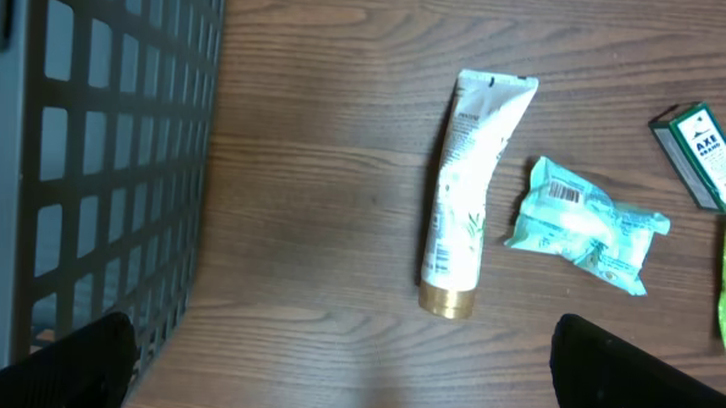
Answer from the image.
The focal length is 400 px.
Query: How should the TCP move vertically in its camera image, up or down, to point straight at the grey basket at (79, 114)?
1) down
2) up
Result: 2
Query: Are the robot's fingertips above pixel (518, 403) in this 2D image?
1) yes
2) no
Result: 1
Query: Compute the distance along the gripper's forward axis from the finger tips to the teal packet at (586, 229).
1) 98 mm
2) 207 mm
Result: 2
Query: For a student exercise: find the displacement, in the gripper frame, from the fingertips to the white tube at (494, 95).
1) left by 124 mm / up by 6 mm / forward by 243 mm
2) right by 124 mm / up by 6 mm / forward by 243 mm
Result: 2
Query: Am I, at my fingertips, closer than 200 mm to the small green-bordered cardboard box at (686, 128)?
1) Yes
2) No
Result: 2
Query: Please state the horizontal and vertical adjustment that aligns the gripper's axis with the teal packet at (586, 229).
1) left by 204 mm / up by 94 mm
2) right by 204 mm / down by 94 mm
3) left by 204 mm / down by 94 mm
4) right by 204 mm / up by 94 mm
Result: 2
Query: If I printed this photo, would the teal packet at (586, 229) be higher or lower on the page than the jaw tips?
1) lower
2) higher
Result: 2
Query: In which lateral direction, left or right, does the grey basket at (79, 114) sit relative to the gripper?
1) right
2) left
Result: 2
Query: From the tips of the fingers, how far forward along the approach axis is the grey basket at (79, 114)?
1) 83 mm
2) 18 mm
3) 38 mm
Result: 1
